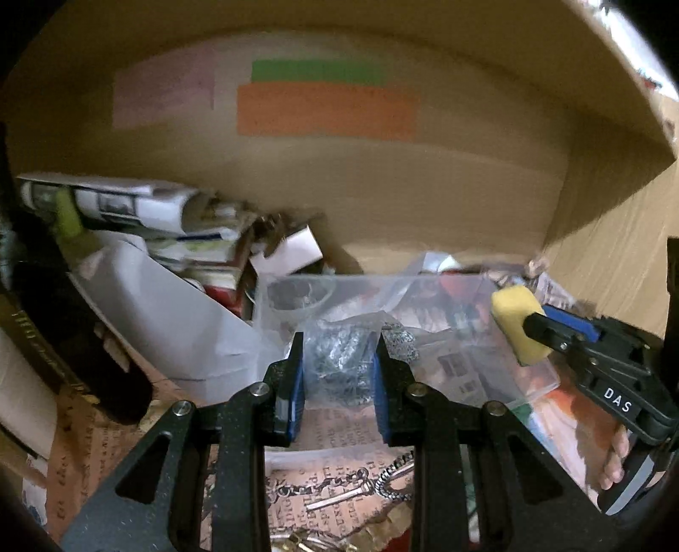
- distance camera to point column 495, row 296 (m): 0.178
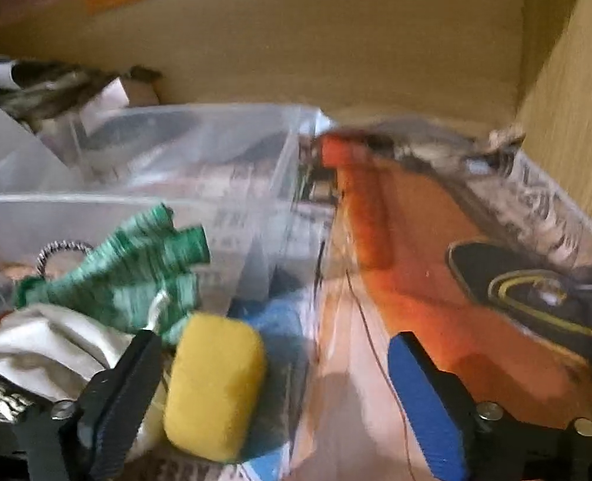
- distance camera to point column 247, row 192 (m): 0.325
